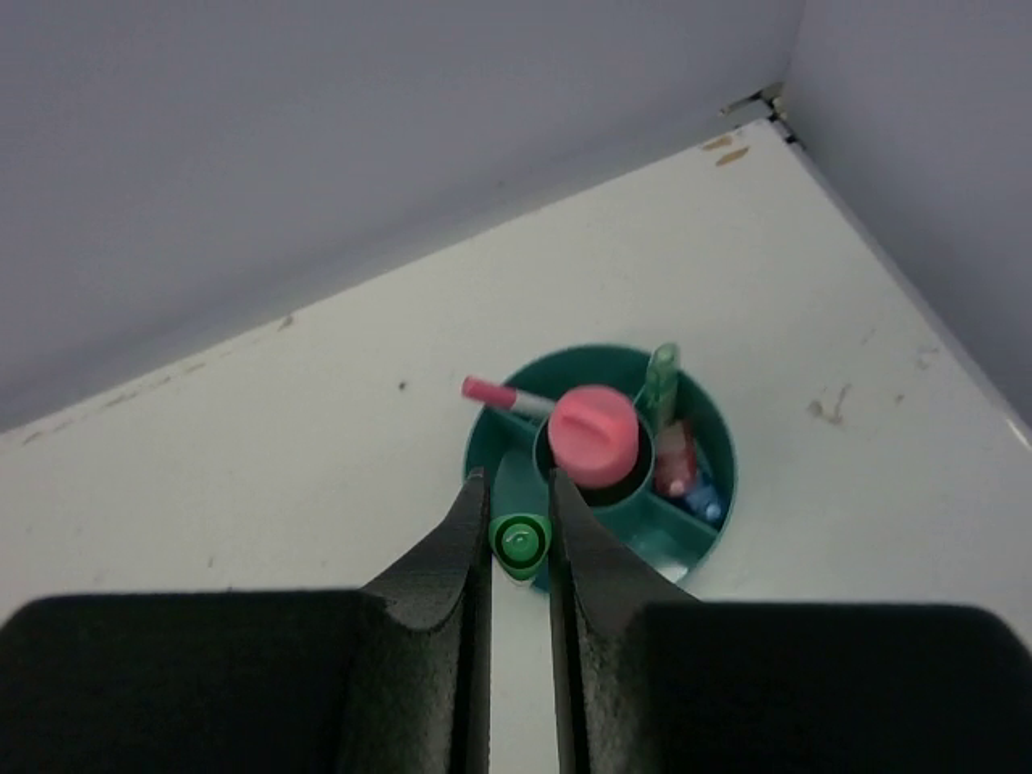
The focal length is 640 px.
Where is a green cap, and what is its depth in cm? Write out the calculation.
Position in the image: (521, 536)
Opposite edges: (520, 513), (520, 579)
Apparent span = 579 − 513 = 66 px
True span ≈ 1.3 cm
Depth = focal length × true span ÷ apparent span = 640 × 1.3 ÷ 66 = 12.6 cm
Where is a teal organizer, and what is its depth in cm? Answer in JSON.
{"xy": [507, 444], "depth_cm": 41.4}
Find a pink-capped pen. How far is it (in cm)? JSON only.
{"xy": [495, 395], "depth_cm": 35.9}
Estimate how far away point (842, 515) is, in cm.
40.5
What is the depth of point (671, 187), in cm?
53.2
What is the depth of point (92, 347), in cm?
52.7
